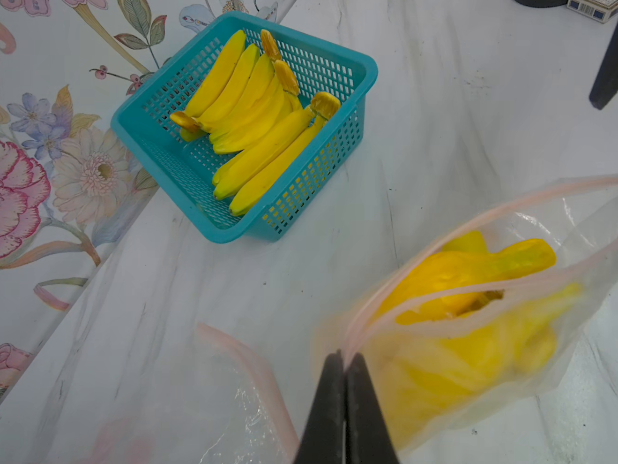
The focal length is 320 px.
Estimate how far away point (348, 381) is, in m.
0.08
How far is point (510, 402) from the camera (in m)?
0.27
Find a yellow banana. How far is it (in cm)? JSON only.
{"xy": [213, 85], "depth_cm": 50.3}
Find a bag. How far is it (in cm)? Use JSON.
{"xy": [201, 423], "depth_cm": 33.0}
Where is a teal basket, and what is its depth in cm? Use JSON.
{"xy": [148, 128], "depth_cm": 49.4}
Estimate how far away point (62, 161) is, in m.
0.44
